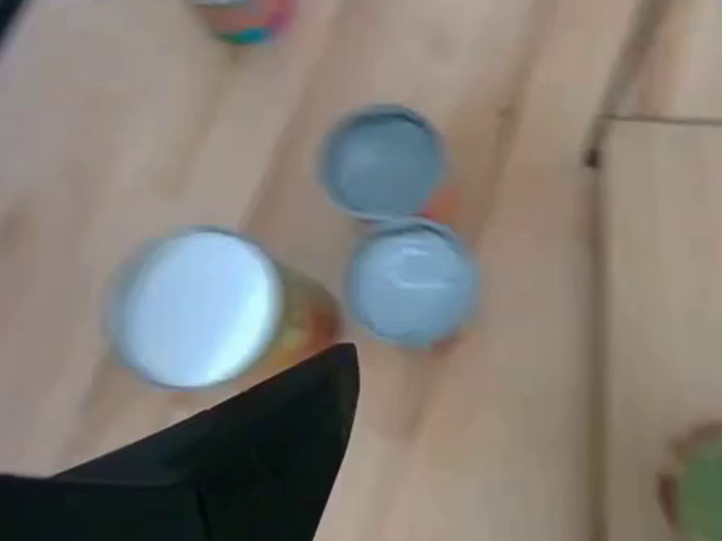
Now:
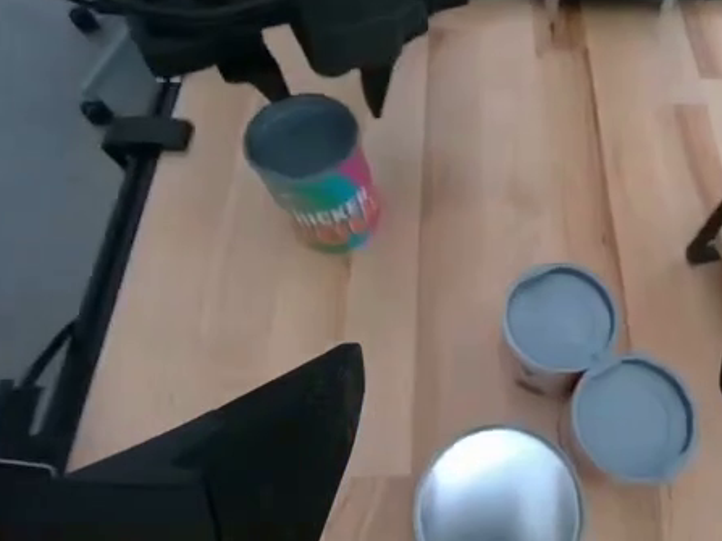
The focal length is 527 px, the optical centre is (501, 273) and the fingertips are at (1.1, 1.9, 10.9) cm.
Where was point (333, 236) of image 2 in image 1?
[225, 22]
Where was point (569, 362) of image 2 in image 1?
[373, 208]
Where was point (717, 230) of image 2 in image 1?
[606, 133]
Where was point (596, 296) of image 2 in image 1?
[430, 153]
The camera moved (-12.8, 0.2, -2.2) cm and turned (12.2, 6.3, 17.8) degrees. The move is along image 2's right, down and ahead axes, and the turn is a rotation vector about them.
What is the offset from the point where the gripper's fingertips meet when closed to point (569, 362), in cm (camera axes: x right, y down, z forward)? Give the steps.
Same point in image 1: (373, 208)
Lens distortion: small
Corrected for the turn = (373, 208) rotated by (-12.2, -6.3, -17.8) degrees = (313, 372)
Shift in x = 313 - 569 = -256 px
Pixels from centre = 313 - 501 = -188 px
Depth = (focal length × move right - pixels from centre × move ahead) / shift = (527 × (-12.8) - (-188) × (-2.2)) / (-256) = (-6745.6 - 413.6) / (-256) = -7159.2 / (-256) = 28.0 cm
Right of the camera = (x - centre x) × depth / focal length = (569 - 501) × 28.0 / 527 = 3.6 cm
Down from the camera = (y - centre y) × depth / focal length = (362 - 273) × 28.0 / 527 = 4.7 cm
From the fingertips = (right, down, depth) - fingertips = (3.6, 4.7, 28.0) - (1.1, 1.9, 10.9) = (2.5, 2.8, 17.1) cm
Is that point where the fingertips would close? no
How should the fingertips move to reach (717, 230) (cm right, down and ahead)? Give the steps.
Same point in image 1: (606, 133)
Lens distortion: small
Corrected for the turn = (606, 133) rotated by (-12.2, -6.3, -17.8) degrees = (516, 233)
Shift in x = 516 - 717 = -201 px
Pixels from centre = 516 - 501 = 15 px
Depth = (focal length × move right - pixels from centre × move ahead) / shift = (527 × (-12.8) - 15 × (-2.2)) / (-201) = (-6745.6 - (-33)) / (-201) = -6712.6 / (-201) = 33.4 cm
Right of the camera = (x - centre x) × depth / focal length = (717 - 501) × 33.4 / 527 = 13.7 cm
Down from the camera = (y - centre y) × depth / focal length = (230 - 273) × 33.4 / 527 = -2.7 cm
From the fingertips = (right, down, depth) - fingertips = (13.7, -2.7, 33.4) - (1.1, 1.9, 10.9) = (12.6, -4.6, 22.5) cm
Is that point where the fingertips would close? no
